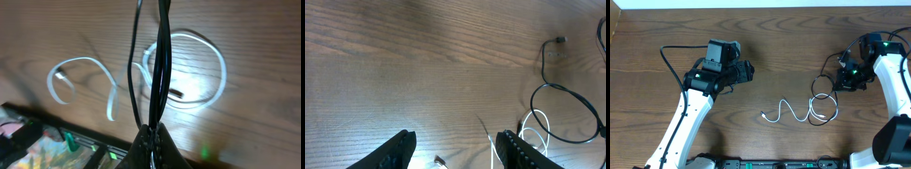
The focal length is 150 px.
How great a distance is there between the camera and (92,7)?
22.0 centimetres

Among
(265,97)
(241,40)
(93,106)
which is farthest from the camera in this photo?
(93,106)

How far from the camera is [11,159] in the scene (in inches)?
15.47

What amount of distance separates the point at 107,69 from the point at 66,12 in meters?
0.11

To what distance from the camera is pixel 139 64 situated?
0.789 ft

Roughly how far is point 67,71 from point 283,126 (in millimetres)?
383

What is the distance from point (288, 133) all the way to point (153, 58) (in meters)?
0.21

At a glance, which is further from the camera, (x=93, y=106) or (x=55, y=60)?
(x=93, y=106)

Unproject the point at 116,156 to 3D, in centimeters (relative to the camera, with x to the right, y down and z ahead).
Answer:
(-8.6, 18.9, 39.6)

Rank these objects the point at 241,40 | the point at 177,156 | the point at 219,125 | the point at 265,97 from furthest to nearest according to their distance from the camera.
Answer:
the point at 219,125, the point at 265,97, the point at 241,40, the point at 177,156

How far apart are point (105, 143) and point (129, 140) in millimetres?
67

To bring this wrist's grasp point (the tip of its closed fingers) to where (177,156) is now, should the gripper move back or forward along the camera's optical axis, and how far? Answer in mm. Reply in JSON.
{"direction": "back", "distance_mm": 33}

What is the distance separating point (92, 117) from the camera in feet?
1.25

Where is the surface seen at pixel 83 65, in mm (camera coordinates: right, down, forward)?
(-125, -35, 292)

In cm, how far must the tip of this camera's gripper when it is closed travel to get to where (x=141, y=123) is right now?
22.6

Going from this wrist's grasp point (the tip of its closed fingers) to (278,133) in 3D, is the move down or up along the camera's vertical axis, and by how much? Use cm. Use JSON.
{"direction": "down", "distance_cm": 3.5}

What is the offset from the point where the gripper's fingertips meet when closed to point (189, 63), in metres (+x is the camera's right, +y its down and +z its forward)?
(0.055, -0.062, 0.113)

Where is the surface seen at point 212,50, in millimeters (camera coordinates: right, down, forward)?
(78, -41, 187)

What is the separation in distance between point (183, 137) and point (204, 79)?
13.4cm

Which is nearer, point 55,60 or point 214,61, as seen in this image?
point 214,61

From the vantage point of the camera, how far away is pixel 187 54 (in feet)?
0.66

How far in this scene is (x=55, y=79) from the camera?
357mm

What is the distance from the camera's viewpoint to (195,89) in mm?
226

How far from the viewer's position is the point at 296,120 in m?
0.19

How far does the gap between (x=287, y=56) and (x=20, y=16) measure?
1.392ft

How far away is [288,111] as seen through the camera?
0.623 ft
